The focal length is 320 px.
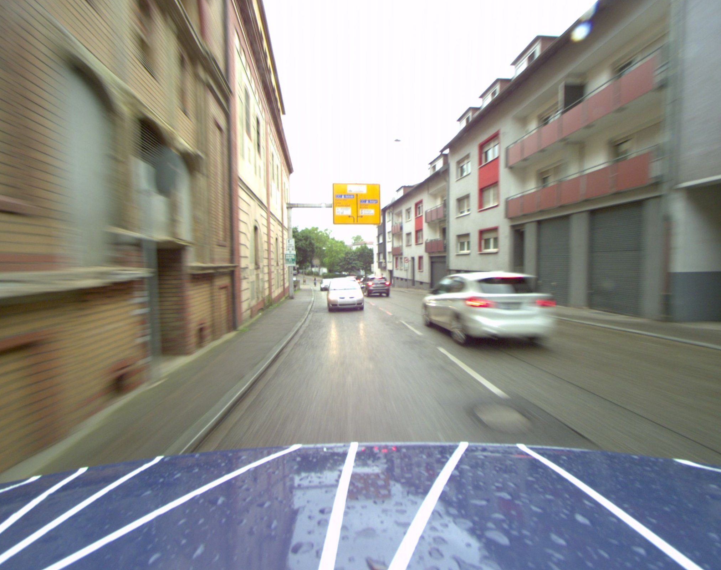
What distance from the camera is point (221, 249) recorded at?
796 cm

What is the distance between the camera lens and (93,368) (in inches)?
138

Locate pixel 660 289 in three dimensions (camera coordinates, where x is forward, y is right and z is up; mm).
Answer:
(9952, 9029, -122)

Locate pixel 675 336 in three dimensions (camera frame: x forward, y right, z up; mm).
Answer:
(8242, 7830, -1280)

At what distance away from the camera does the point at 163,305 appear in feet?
18.9

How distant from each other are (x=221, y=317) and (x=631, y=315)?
42.4 feet

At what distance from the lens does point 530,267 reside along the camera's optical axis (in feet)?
53.6

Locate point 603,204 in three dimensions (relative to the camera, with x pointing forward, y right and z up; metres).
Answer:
(11.83, 8.73, 2.91)

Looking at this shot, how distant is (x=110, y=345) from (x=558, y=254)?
52.6 ft

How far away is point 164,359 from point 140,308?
1.98 metres

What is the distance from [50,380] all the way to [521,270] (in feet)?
63.1

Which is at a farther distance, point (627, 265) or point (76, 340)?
point (627, 265)

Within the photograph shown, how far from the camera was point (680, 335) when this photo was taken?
828cm

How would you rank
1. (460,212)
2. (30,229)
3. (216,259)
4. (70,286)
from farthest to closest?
(460,212), (216,259), (70,286), (30,229)

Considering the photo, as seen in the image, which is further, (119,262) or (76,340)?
(119,262)

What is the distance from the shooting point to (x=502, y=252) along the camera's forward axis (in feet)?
61.7

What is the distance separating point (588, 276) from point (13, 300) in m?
15.5

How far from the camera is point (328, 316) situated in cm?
1433

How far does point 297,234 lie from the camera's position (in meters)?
41.3

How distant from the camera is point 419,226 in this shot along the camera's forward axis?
109 feet

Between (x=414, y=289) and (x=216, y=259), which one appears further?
(x=414, y=289)

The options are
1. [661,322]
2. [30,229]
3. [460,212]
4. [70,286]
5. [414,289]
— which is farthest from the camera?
[414,289]

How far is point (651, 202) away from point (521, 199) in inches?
262
